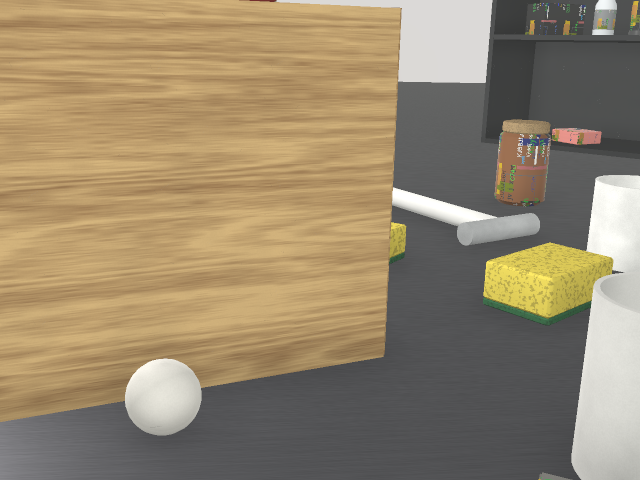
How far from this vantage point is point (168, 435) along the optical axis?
40.1 centimetres

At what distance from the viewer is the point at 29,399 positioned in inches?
16.31

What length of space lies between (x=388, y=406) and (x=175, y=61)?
24.5 centimetres

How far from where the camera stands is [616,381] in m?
0.339

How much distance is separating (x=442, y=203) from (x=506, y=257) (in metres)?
0.297

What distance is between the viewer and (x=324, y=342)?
486 millimetres

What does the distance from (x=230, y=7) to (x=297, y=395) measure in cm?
24.2

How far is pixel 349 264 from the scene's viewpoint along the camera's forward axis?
0.479 meters

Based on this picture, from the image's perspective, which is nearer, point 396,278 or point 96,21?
point 96,21

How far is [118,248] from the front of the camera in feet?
1.355

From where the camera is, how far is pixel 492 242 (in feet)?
2.704

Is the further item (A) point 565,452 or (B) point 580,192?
(B) point 580,192

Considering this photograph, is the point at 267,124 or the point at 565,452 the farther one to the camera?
the point at 267,124

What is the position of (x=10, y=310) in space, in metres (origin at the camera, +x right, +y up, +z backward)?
(-0.176, -0.040, -0.397)

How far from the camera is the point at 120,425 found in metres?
0.410

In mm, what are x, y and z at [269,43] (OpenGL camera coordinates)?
(-30, 117, -418)

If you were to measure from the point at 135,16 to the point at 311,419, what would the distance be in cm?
25.3

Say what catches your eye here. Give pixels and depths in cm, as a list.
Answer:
- ball (163, 397): 38.0 cm
- jar (522, 162): 100.2 cm
